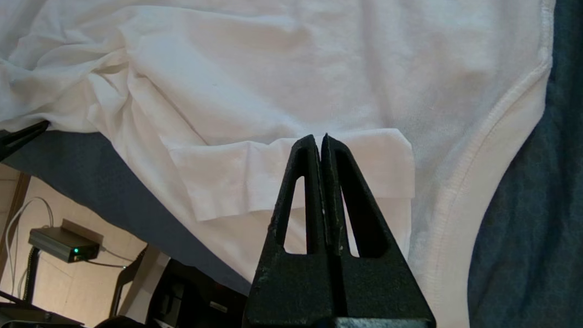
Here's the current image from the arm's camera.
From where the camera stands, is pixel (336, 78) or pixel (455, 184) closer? Pixel (455, 184)
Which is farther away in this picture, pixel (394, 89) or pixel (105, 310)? Pixel (105, 310)
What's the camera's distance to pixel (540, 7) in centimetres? About 22.2 centimetres
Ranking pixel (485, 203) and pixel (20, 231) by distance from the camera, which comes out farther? Pixel (20, 231)
